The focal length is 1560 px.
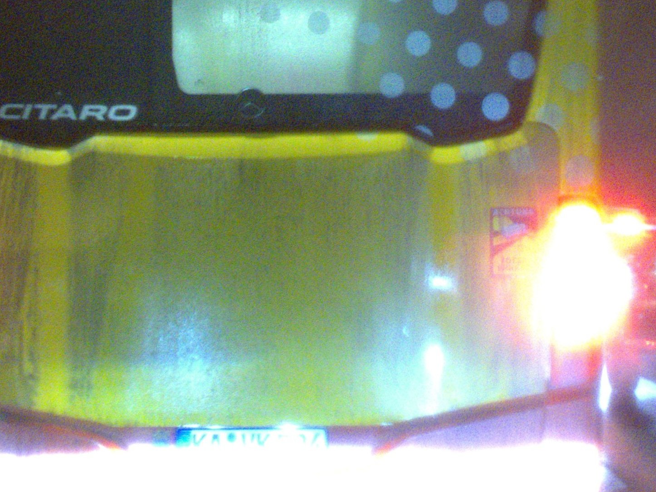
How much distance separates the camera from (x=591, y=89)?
212 inches

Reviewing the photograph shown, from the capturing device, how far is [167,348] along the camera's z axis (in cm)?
539

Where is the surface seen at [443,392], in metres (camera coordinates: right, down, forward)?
(0.40, 0.50, 5.40)

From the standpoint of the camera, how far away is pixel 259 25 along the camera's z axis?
17.6 ft

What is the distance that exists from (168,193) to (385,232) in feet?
2.49

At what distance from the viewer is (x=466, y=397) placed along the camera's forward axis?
17.6ft

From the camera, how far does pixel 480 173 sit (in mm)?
5365

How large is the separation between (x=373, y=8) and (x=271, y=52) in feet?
1.25

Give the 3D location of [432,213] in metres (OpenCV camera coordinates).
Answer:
(0.36, -0.11, 5.35)

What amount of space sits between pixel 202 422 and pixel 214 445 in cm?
9

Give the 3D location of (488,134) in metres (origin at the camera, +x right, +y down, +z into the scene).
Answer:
(0.55, -0.38, 5.36)

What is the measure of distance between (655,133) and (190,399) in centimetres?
184

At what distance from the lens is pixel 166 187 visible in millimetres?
5370

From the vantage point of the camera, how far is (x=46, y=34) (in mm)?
5356

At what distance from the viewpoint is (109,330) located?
5354 millimetres

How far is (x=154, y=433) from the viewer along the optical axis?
5.39 meters

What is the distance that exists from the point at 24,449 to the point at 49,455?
0.09 metres

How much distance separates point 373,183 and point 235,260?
0.54m
